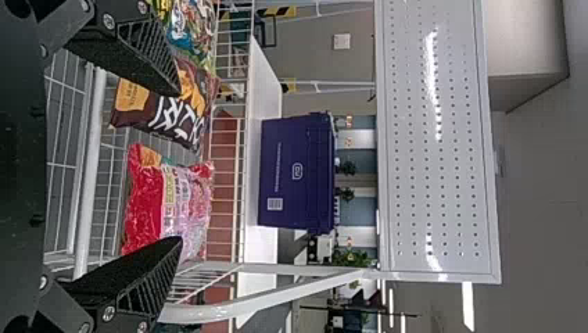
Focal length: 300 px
Q: distance between the dark bag at (x=162, y=104) and the spot at (x=459, y=225)?
=> About 1.6 feet.
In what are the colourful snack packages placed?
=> In a white wire rack
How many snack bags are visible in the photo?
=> There are three snack bags.
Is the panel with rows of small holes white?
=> Yes, it is white.
What's the depth to the dark bag at (x=162, y=104)?
=> About 1.3 feet from the camera.
When you look at this picture and think about how far things are from the camera, which would you say is nearer, the spot at (x=562, y=211) or the spot at (x=517, y=305)?
=> The spot at (x=562, y=211).
